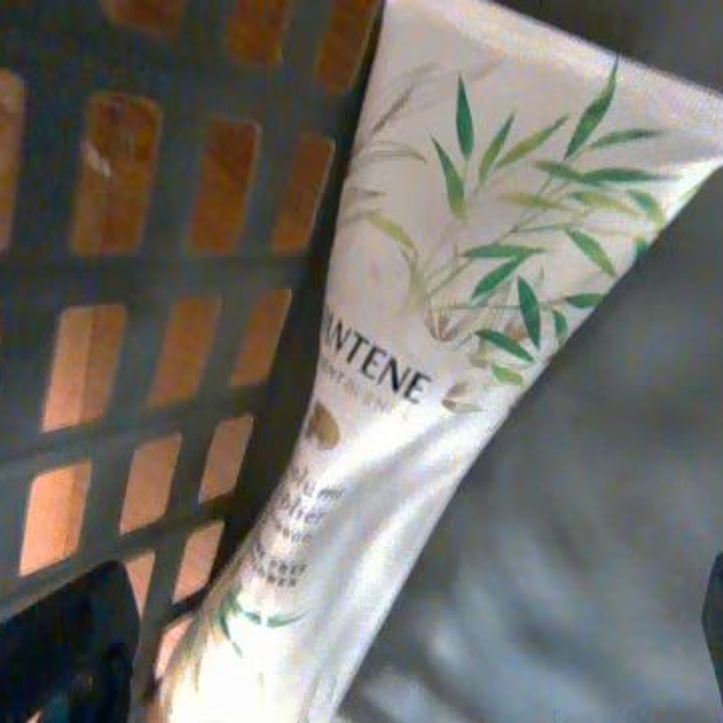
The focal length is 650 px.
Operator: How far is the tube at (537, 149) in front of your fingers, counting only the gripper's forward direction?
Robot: approx. 44 millimetres
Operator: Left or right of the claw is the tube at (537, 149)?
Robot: right
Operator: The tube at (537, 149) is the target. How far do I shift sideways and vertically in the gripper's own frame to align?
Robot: right: 20 millimetres, up: 56 millimetres
